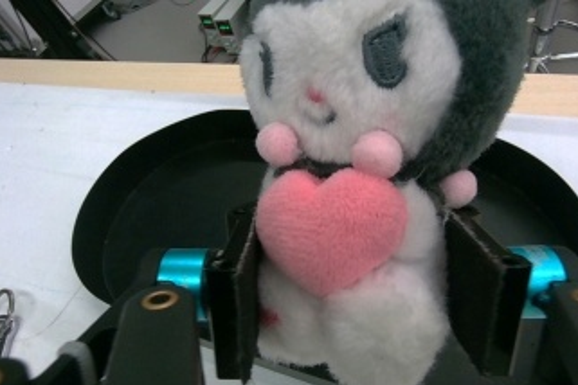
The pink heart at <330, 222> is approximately 1.0 inches in width.
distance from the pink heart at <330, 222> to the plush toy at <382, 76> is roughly 1.2 inches
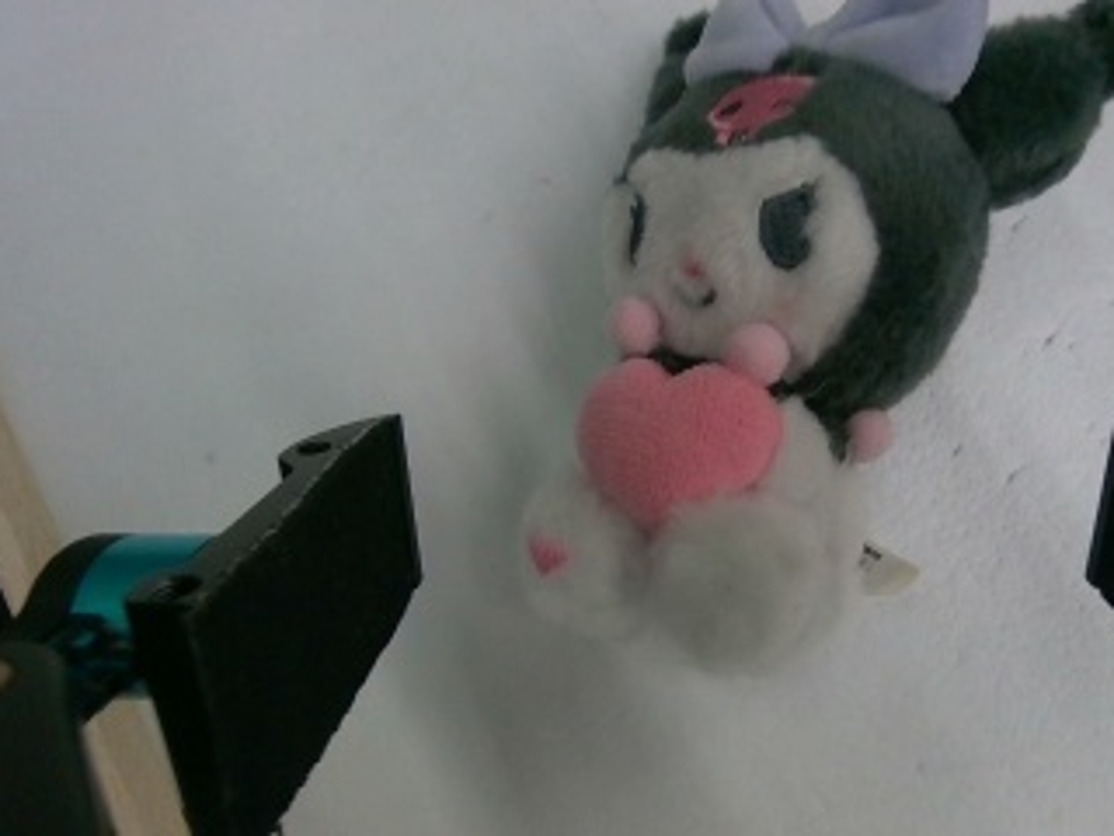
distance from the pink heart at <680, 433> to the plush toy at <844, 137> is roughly 1.9 inches
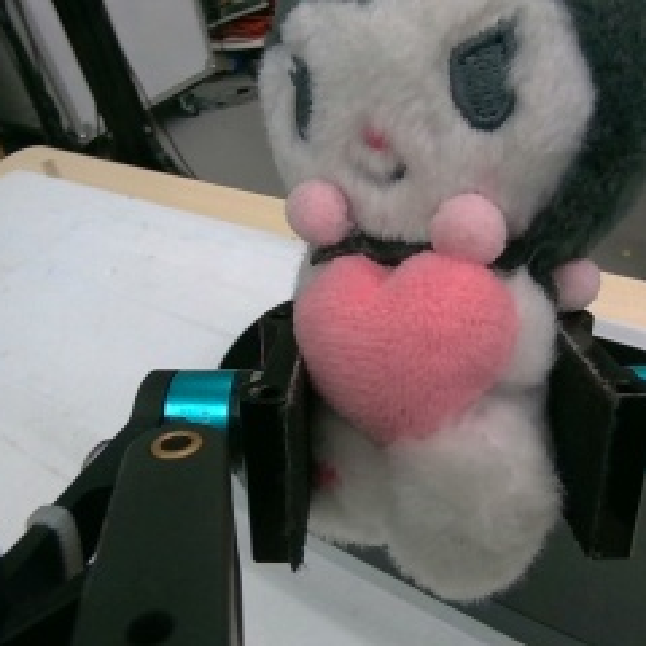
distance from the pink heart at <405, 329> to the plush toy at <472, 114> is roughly 1.1 inches
